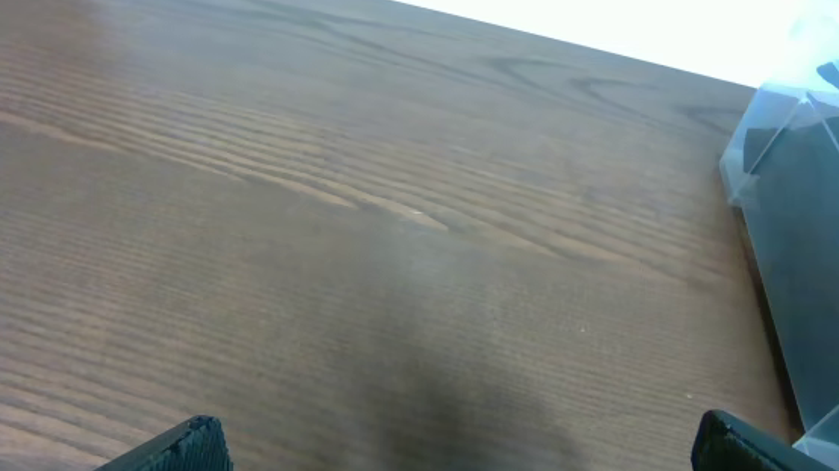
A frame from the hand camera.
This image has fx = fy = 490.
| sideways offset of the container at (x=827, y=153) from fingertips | 8.7 in to the right |
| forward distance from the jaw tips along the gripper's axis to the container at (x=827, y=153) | 8.4 in |
